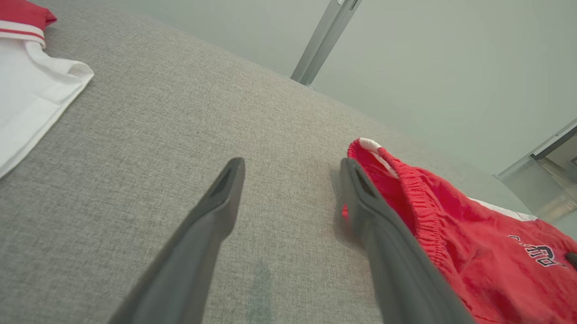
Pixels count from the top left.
### Which sits in front relative to the camera, the spot at (216, 86) or the spot at (347, 312)?
the spot at (347, 312)

### How far does the camera sit from the red shorts at pixel (464, 260)?
0.233 meters

### camera to the spot at (522, 11) distance pls
0.608 meters

### Please report the distance between the lens and the spot at (361, 219).
0.086 meters

### The spot at (350, 121) or the spot at (530, 122): which one is nearer the camera?
the spot at (350, 121)

